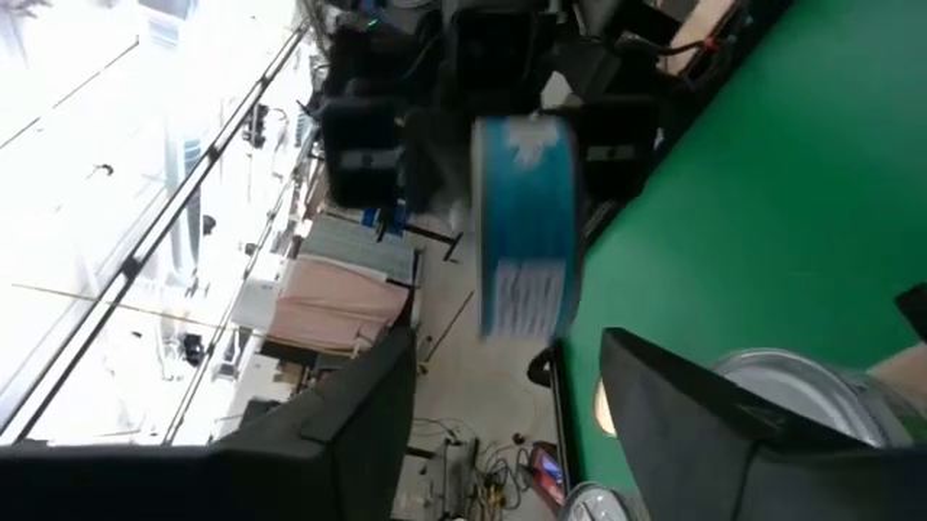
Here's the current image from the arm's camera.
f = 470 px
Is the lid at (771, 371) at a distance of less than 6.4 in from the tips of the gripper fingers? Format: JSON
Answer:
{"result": true}
